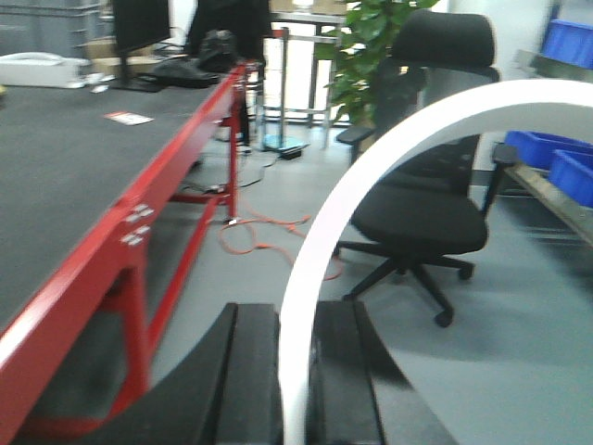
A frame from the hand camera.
**Question:** what depth is the spot at pixel (132, 418) at
In m, please. Answer in a sentence.
**Answer:** It's roughly 0.072 m from the lens.

**Question:** Could you estimate how far the PVC pipe located at (317, 236) is from the camera (m)? Tell me briefly.
**Answer:** About 0.102 m.

**Question:** How far is the spot at pixel (162, 402) from where the picture was taken (m)? Answer in a sentence.
**Answer:** I'd say 0.075 m.

**Question:** Quick one: depth of the spot at pixel (96, 389) (m)? Tell me briefly.
**Answer:** About 1.398 m.

**Question:** In this image, which is closer: the spot at pixel (526, 257) or the spot at pixel (428, 22)? Answer in a sentence.
**Answer:** That would be the spot at pixel (428, 22).

**Question:** Tell me: the spot at pixel (44, 165) or the spot at pixel (330, 392), which is nearer the camera? Tell me briefly.
**Answer:** The spot at pixel (330, 392), by the look of it.

